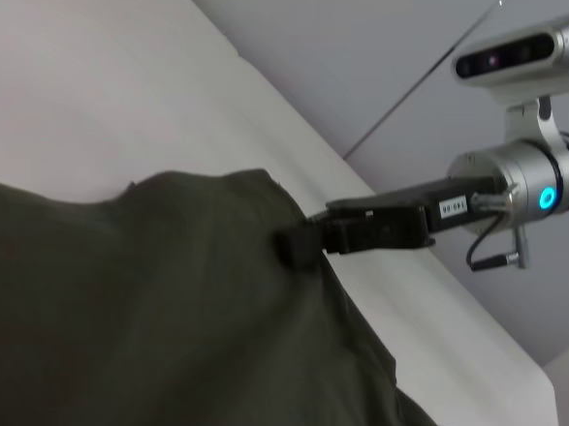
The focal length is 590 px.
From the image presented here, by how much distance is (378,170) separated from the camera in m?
0.871

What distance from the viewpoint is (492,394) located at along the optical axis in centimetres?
54.7

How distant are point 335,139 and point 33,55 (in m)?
0.546

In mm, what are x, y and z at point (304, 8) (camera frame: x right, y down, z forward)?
(30, -301, 868)

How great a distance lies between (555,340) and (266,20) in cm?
61.1

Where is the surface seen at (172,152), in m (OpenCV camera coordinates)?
(-0.084, -0.045, 0.438)

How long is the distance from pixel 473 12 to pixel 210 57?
358mm

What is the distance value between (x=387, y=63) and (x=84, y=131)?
1.860ft

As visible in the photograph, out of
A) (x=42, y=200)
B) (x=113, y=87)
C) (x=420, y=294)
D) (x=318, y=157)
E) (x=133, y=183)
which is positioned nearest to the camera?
(x=42, y=200)

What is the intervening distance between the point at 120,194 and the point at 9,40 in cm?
14.0

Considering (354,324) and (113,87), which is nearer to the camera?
(354,324)

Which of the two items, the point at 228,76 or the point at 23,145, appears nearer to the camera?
the point at 23,145

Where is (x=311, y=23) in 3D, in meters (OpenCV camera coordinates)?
(0.040, -0.279, 0.869)

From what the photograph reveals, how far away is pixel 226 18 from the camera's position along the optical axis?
913mm

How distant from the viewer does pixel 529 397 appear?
24.54 inches

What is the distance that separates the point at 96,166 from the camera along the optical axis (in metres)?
0.350

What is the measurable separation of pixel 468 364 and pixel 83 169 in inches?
15.80

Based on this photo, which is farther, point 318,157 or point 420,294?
point 318,157

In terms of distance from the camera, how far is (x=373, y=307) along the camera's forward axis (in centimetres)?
49.6

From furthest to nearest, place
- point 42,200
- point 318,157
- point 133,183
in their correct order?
1. point 318,157
2. point 133,183
3. point 42,200

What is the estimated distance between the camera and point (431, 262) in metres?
0.746

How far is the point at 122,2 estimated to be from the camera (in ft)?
2.056

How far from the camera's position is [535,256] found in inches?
31.24
